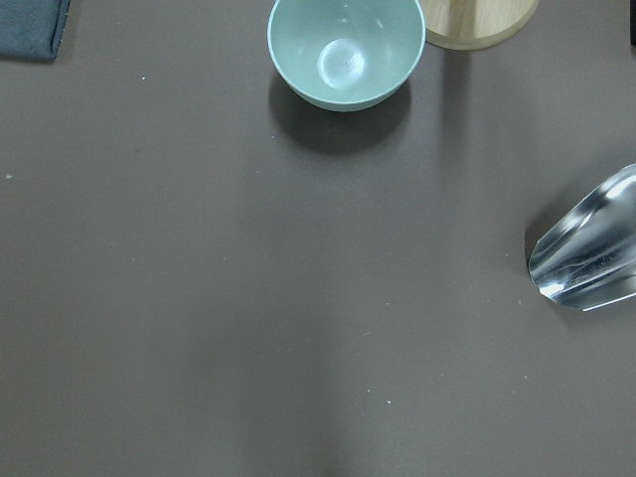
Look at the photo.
How far is the surface at (331, 80) from me, looking through this camera (centimetres)? -> The surface at (331, 80) sits 43.2 centimetres from the camera.
Are the camera and the surface at (270, 366) separated by more than 20 centimetres? -> Yes
How far does the camera sit from the surface at (615, 49) (centimetres)? -> The distance from the camera to the surface at (615, 49) is 42.8 centimetres.
depth from camera for the surface at (24, 305)
(in centimetres) -> The camera sees the surface at (24, 305) at a depth of 42.3 centimetres.
How far off is the surface at (585, 390) from whoever took this picture (centimetres)? -> The distance between the lens and the surface at (585, 390) is 38.3 centimetres.
How far into the scene is the surface at (368, 45), counting from the camera (centimetres)? -> As far as I can tell, the surface at (368, 45) is 43.4 centimetres from the camera.
Find the distance between the surface at (331, 80) and the surface at (368, 45). (in centimetres) -> Measured in 3D, the distance from the surface at (331, 80) to the surface at (368, 45) is 4.9 centimetres.
